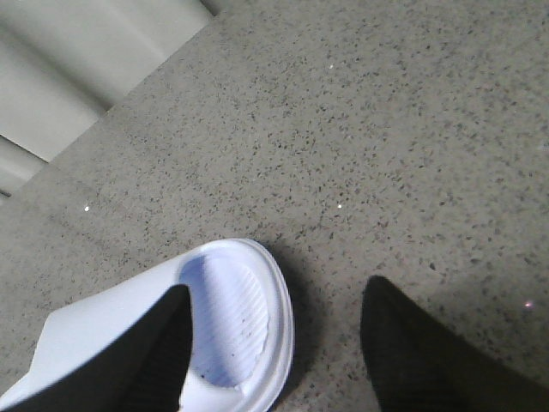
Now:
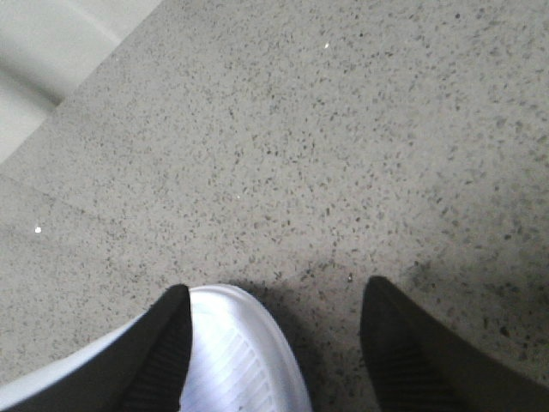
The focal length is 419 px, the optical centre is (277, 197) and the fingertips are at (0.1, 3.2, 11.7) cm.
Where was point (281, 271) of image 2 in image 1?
[281, 233]
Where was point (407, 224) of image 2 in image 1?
[375, 196]
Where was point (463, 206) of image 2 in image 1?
[415, 183]
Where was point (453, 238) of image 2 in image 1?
[405, 205]
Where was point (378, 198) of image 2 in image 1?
[357, 179]
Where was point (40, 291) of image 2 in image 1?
[87, 256]
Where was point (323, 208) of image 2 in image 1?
[317, 186]
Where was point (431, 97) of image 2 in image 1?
[402, 106]
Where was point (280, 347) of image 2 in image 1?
[279, 284]
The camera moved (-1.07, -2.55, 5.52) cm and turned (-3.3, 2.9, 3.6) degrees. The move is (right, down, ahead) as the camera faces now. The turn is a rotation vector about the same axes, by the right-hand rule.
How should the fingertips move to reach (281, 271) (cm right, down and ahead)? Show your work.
Same point in image 1: (281, 233)
Lens distortion: small
Without the rotation = (281, 233) rotated by (3.3, -2.9, -3.6) degrees = (261, 209)
Disparity in y = 209 - 271 = -62 px
Pixels from centre = 209 - 197 = 12 px
Depth = (focal length * move down - pixels from centre * move ahead) / disparity = (419 * (-2.55) - 12 * 5.52) / (-62) = (-1068.45 - 66.24) / (-62) = -1134.69 / (-62) = 18.3 cm
Right of the camera = (x - centre x) * depth / focal length = (281 - 277) * 18.3 / 419 = 0.2 cm
Down from the camera = (y - centre y) * depth / focal length = (271 - 197) * 18.3 / 419 = 3.2 cm
Offset = (right, down, depth) - fingertips = (0.2, 3.2, 18.3) - (0.1, 3.2, 11.7) = (0.1, 0.0, 6.6) cm
Would closing now pinch that exact spot? no
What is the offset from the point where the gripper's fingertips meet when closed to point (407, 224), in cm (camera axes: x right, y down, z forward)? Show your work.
Same point in image 1: (375, 196)
Lens distortion: small
Without the rotation = (375, 196) rotated by (3.3, -2.9, -3.6) degrees = (352, 167)
Disparity in y = 167 - 224 = -57 px
Pixels from centre = 167 - 197 = -30 px
Depth = (focal length * move down - pixels from centre * move ahead) / disparity = (419 * (-2.55) - (-30) * 5.52) / (-57) = (-1068.45 - (-165.6)) / (-57) = -902.85 / (-57) = 15.8 cm
Right of the camera = (x - centre x) * depth / focal length = (407 - 277) * 15.8 / 419 = 4.9 cm
Down from the camera = (y - centre y) * depth / focal length = (224 - 197) * 15.8 / 419 = 1.0 cm
Offset = (right, down, depth) - fingertips = (4.9, 1.0, 15.8) - (0.1, 3.2, 11.7) = (4.8, -2.2, 4.1) cm
Would closing now pinch that exact spot? no
